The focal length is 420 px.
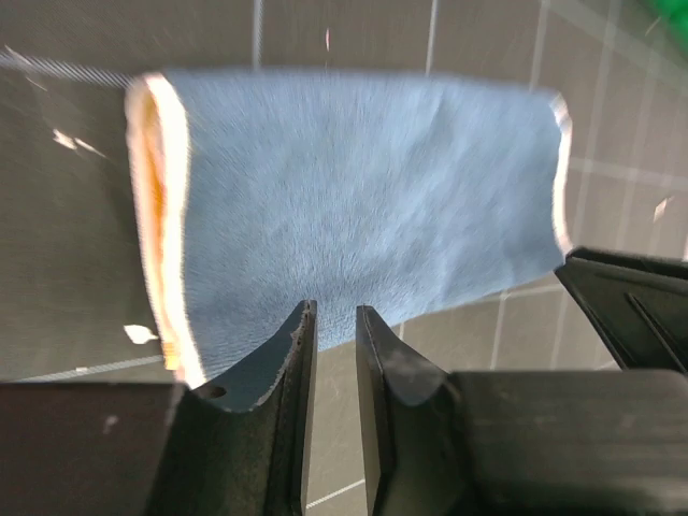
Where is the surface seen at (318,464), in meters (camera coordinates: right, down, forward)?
(-0.015, 0.119, 0.244)

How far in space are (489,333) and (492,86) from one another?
0.590 feet

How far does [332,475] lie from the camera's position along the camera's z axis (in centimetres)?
25.2

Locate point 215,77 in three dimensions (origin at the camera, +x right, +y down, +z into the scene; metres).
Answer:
(-0.047, -0.067, 0.154)

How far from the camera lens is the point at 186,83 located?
0.149 m

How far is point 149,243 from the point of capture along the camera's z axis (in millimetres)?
159

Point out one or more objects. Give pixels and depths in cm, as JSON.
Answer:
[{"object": "towel", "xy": [355, 204], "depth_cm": 20.6}]

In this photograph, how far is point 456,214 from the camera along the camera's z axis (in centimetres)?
25.1

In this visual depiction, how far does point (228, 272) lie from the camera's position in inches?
6.71

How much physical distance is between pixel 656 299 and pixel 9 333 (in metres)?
0.285

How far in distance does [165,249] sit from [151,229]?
1.1cm

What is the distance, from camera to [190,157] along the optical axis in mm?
149

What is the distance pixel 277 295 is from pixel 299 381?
0.106 m

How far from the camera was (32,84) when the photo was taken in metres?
0.136

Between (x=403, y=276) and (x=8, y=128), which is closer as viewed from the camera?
(x=8, y=128)

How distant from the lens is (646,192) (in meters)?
0.470

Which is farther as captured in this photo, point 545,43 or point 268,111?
point 545,43

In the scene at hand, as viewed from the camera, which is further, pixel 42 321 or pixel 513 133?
pixel 513 133
